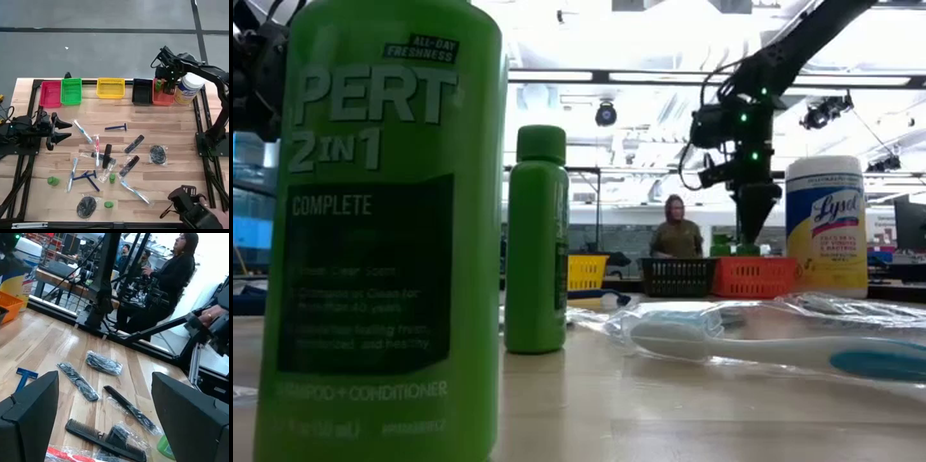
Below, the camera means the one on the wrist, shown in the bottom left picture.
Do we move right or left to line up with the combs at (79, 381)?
Relative to my fingers, the combs at (79, 381) is on my left.
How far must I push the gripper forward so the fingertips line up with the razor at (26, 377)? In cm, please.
To be level with the razor at (26, 377), the gripper must still advance 24.2 cm.
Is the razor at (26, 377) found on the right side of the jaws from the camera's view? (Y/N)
N
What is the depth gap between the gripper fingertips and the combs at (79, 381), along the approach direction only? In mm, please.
The remaining forward travel before the fingers are even with the combs at (79, 381) is 292 mm.
